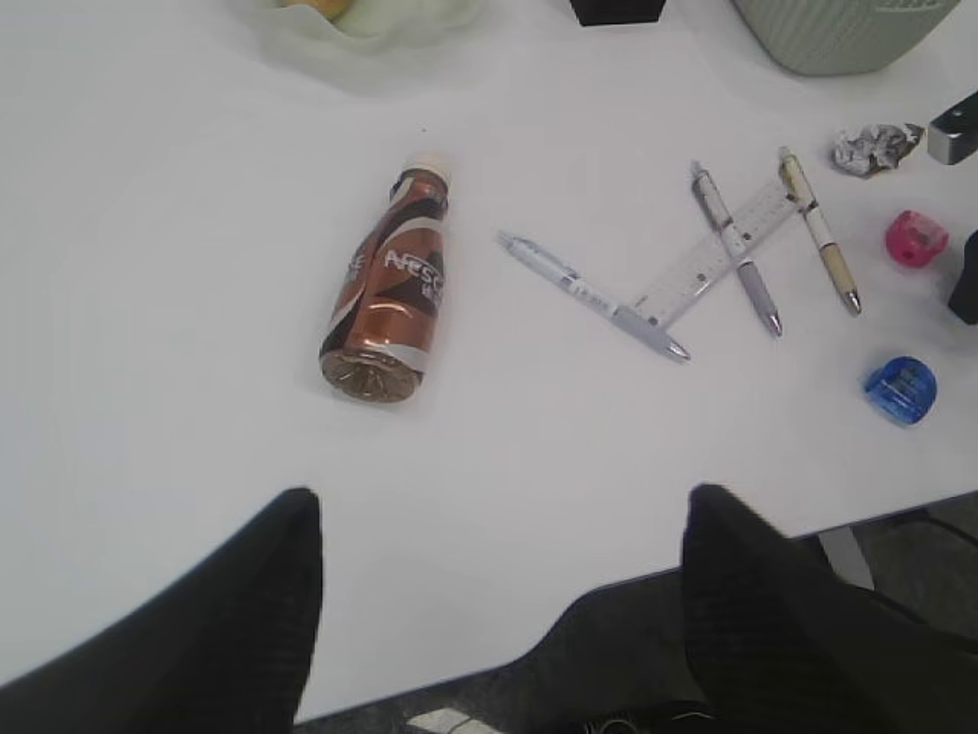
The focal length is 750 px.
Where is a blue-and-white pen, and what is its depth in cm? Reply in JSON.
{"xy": [521, 248], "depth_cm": 49.9}
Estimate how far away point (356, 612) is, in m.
0.385
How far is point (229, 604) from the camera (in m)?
0.084
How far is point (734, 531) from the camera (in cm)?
10.0
